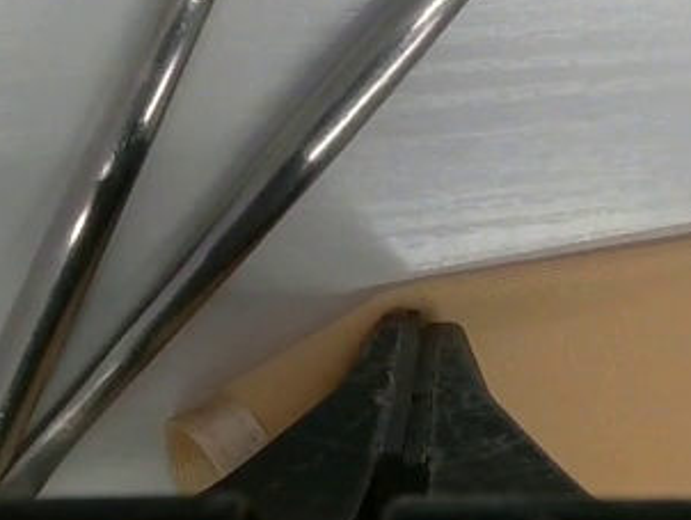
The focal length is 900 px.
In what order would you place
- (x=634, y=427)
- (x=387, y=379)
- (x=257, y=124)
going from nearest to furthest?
1. (x=387, y=379)
2. (x=257, y=124)
3. (x=634, y=427)

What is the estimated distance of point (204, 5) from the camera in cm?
12.1

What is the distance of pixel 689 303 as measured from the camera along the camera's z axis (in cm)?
15.5

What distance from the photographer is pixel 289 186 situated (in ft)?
0.436

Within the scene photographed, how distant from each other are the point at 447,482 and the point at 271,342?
2.71 inches

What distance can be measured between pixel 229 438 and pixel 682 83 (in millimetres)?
94

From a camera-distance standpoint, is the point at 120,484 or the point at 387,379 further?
the point at 120,484

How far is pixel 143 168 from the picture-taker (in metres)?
0.130

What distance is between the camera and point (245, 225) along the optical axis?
133 mm

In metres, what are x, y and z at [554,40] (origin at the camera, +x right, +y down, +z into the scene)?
(0.033, -0.035, 0.138)

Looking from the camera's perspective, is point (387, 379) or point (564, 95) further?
point (564, 95)

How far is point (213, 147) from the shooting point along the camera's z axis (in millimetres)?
131

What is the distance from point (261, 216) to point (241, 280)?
1.2cm

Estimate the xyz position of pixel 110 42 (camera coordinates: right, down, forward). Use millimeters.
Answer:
(-31, -29, 123)

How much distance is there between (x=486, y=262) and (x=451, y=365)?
1.43 inches

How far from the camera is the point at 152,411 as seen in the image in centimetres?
14.5

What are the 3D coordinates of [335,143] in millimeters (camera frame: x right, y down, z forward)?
(-1, -17, 133)

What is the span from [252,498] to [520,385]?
0.083 m

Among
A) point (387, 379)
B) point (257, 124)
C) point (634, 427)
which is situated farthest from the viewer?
point (634, 427)

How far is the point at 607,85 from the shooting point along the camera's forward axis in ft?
0.469

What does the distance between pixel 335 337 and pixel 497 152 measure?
0.130 feet

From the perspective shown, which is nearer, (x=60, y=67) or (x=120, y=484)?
(x=60, y=67)

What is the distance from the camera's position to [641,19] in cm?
14.0
